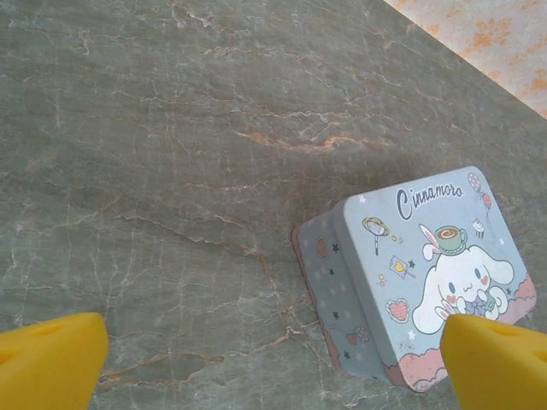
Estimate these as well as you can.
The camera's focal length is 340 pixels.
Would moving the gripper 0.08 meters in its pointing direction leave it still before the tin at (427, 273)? Yes
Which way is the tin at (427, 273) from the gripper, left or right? right
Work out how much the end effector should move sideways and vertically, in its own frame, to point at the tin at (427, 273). Right by 0.108 meters / down by 0.073 meters
